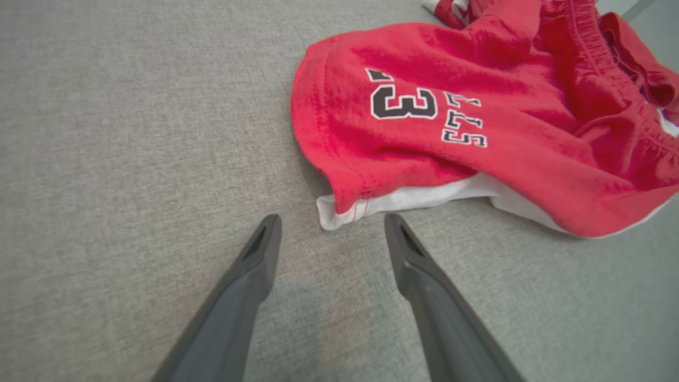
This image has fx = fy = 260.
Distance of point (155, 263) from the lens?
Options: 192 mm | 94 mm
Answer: 94 mm
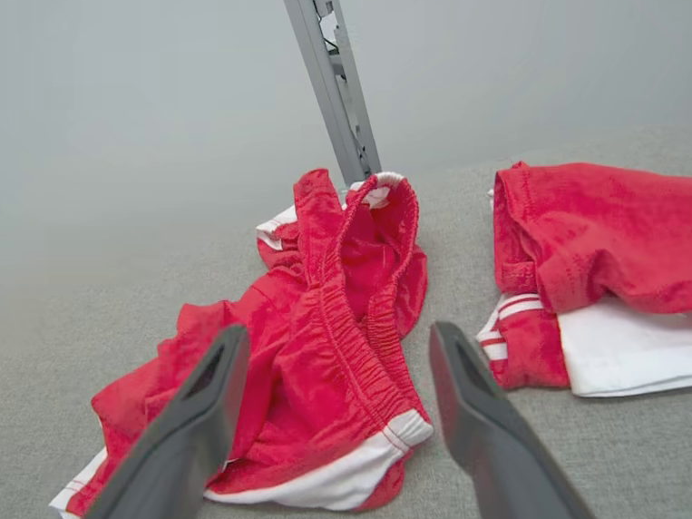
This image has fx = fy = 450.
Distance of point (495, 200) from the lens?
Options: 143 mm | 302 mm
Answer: 302 mm
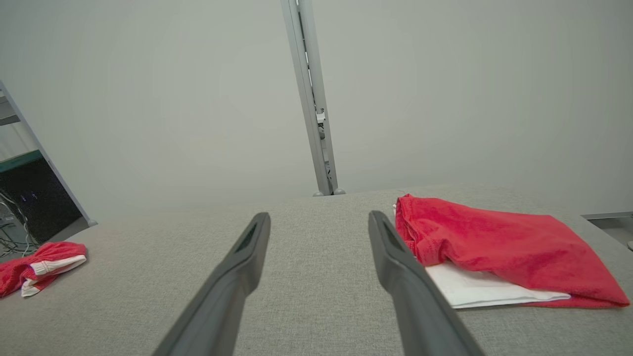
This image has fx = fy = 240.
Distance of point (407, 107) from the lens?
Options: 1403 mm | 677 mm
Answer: 677 mm
